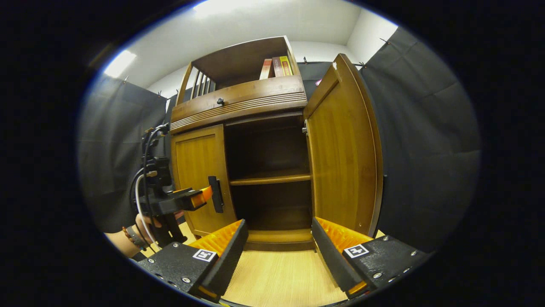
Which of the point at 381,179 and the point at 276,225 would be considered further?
the point at 276,225

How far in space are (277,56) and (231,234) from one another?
0.941 meters

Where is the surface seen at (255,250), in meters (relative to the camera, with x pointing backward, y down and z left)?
(-0.489, 0.495, 0.084)

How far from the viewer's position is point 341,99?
0.482 feet

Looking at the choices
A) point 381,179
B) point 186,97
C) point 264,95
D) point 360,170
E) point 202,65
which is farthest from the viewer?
point 186,97

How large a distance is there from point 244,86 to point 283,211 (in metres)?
0.787

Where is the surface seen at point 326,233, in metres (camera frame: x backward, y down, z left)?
(-0.100, 0.080, -0.049)

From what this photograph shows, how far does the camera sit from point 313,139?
1.116 feet

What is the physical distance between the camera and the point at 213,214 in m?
0.464

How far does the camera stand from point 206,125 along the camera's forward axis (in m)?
0.456

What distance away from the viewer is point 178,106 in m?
0.467

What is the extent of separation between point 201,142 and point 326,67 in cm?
117.1

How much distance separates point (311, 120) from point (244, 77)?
0.819m

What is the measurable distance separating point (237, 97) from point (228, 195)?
396mm

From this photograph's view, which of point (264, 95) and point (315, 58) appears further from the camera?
point (315, 58)

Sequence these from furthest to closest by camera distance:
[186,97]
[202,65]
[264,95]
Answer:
[186,97] → [202,65] → [264,95]

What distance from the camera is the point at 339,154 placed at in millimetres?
187

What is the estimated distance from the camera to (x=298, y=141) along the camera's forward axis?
778mm

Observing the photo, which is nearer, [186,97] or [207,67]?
[207,67]

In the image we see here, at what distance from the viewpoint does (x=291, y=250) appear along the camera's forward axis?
46.8 centimetres

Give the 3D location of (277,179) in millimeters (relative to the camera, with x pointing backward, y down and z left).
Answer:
(-436, 82, -12)

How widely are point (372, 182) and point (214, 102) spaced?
1.759ft

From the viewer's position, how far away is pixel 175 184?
0.476 metres
